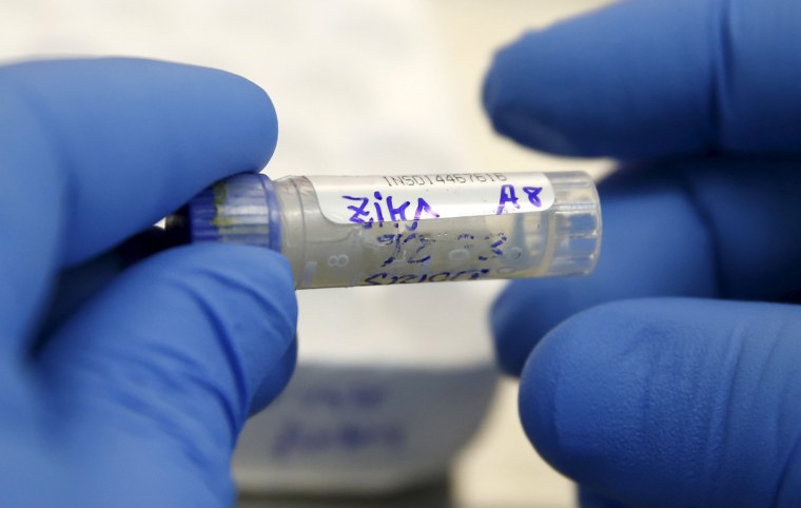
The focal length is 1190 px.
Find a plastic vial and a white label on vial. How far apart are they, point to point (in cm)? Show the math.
Plastic vial: at (408, 226), depth: about 12.7 cm
White label on vial: at (431, 196), depth: about 12.8 cm
Difference across the image: about 0.4 cm
Depth difference = 12.8 - 12.7 = 0.1 cm
Distance = sqrt(difference across the image^2 + depth difference^2) = sqrt(0.4^2 + 0.1^2) = 0.4 cm
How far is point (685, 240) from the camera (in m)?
0.163
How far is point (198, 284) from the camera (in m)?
0.117
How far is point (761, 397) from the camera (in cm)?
12.8
